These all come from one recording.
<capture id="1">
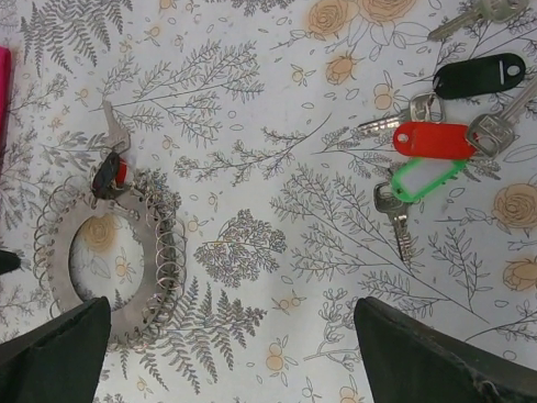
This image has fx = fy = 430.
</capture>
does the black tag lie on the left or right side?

right

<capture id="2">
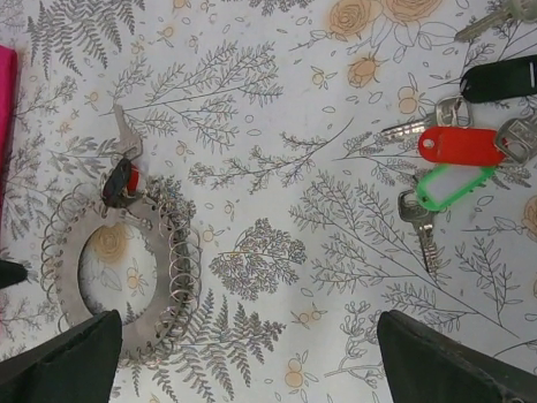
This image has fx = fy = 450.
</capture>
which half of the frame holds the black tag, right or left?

right

